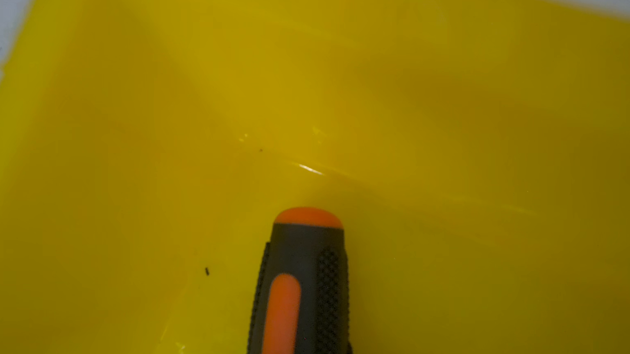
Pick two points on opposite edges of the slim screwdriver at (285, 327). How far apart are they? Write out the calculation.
True span ~ 2.7 cm
Edges: (250, 327), (347, 327)
Apparent span = 347 - 250 = 97 px
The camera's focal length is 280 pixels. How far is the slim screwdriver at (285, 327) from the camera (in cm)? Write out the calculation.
Depth = focal length * true span / apparent span = 280 * 2.7 / 97 = 7.8 cm
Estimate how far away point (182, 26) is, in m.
0.063
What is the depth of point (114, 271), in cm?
8.4
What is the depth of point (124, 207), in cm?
7.7
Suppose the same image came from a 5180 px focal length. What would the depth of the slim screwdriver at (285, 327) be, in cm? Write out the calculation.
Depth = focal length * true span / apparent span = 5180 * 2.7 / 97 = 144.2 cm
